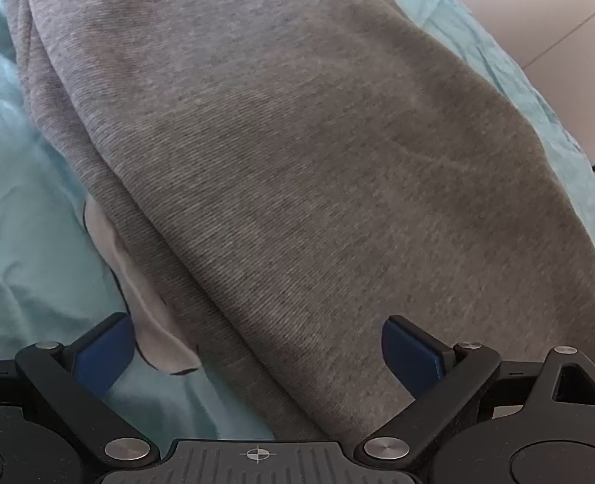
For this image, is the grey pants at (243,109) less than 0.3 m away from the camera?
Yes.
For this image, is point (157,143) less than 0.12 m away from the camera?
No.
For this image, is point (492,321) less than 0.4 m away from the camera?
Yes.
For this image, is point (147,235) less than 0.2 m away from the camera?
Yes.
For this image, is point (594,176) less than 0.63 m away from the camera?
Yes.
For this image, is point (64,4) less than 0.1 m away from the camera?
No.
